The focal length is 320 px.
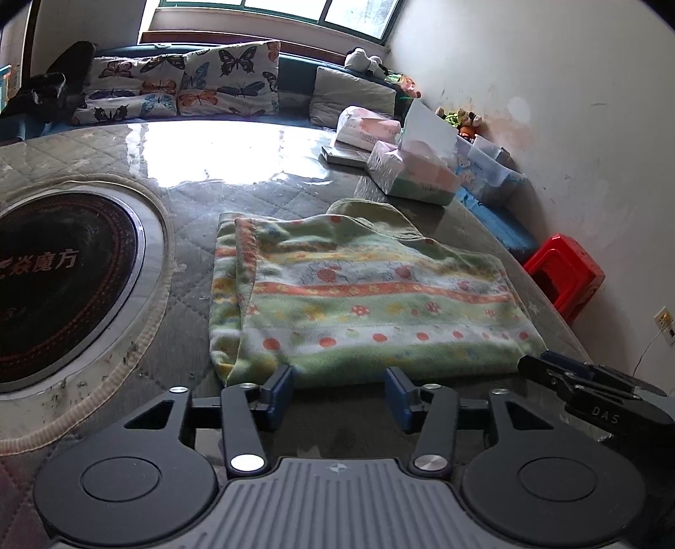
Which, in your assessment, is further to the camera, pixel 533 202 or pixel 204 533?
pixel 533 202

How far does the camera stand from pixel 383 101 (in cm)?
182.6

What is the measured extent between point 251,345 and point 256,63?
1878mm

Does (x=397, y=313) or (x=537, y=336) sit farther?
(x=537, y=336)

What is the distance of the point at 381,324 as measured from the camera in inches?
8.59

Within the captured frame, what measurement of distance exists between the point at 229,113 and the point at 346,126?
129.6 centimetres

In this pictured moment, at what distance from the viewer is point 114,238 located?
221 millimetres

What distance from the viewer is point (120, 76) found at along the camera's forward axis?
1044mm

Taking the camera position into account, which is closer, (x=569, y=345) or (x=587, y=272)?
(x=569, y=345)

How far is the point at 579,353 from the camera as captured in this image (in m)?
0.331

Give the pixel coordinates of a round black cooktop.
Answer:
[59,278]

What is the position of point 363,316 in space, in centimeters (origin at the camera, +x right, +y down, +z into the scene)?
(1.6, 1.4, 21.9)

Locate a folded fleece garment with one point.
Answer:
[363, 295]

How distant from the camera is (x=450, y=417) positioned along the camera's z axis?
0.082 metres

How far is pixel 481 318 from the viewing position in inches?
10.71

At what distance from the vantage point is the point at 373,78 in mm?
1822

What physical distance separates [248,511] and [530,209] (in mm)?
1932

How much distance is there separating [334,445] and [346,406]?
2.9 cm

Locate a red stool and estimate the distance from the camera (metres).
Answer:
[565, 274], 1.108 metres

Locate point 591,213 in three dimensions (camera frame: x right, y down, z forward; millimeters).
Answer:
(1300, -431, 1196)
